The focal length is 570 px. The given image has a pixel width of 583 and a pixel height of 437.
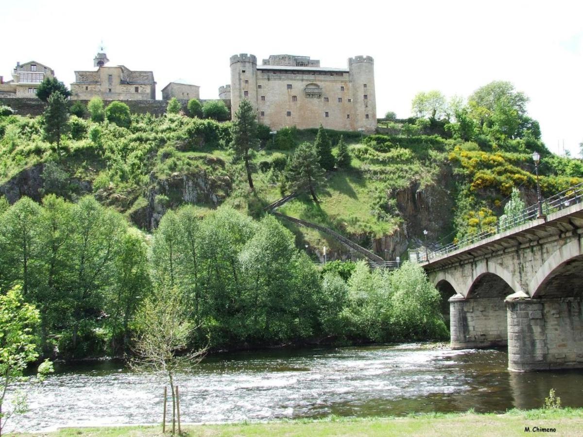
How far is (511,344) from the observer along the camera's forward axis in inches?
1034

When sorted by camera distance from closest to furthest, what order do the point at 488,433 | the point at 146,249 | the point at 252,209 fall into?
the point at 488,433, the point at 146,249, the point at 252,209

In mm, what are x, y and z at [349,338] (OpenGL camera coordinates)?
(4375, -9138, -43688)

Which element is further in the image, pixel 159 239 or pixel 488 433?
pixel 159 239

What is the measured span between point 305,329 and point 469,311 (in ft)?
38.3

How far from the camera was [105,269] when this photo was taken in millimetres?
41250

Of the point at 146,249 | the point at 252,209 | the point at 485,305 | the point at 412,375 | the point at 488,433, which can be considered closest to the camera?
the point at 488,433

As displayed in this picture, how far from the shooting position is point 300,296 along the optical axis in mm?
43562

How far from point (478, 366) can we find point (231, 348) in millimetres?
18801

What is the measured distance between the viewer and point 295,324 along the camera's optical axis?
1672 inches

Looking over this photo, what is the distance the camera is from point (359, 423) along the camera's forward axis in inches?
631

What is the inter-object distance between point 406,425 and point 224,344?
27119 mm

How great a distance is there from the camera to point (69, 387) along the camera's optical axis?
26953mm

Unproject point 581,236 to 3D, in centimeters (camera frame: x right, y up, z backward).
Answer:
(1081, -68, -2141)

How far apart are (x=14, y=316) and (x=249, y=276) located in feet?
87.7

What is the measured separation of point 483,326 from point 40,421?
90.4ft

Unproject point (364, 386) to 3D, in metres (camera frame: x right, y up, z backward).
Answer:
(3.01, -6.97, -23.81)

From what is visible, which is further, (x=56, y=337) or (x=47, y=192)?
(x=47, y=192)

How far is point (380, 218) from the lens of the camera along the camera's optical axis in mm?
72750

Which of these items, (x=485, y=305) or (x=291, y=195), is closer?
(x=485, y=305)

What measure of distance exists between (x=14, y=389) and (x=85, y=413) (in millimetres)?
7335

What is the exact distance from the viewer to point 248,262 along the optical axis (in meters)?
42.8

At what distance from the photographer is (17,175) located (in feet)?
243
